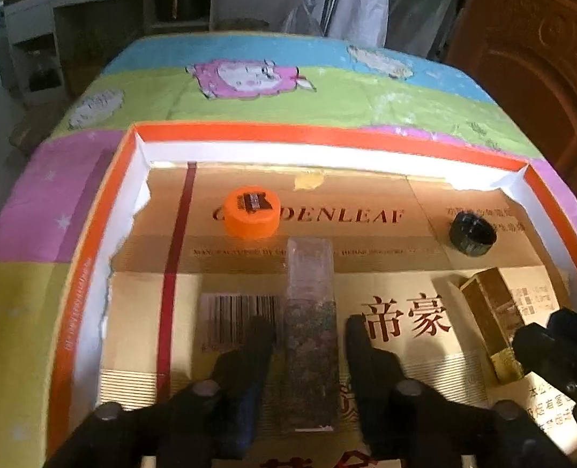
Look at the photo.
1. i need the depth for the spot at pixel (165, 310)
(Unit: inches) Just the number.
5.5
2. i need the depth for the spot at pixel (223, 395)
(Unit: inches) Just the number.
3.0
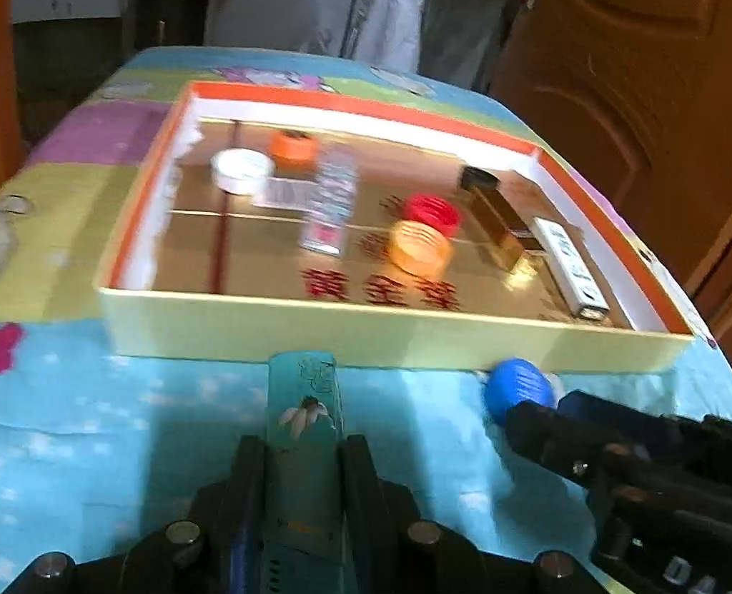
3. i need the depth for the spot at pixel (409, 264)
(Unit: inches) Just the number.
8.5
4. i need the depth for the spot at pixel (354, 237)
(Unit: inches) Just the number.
8.9
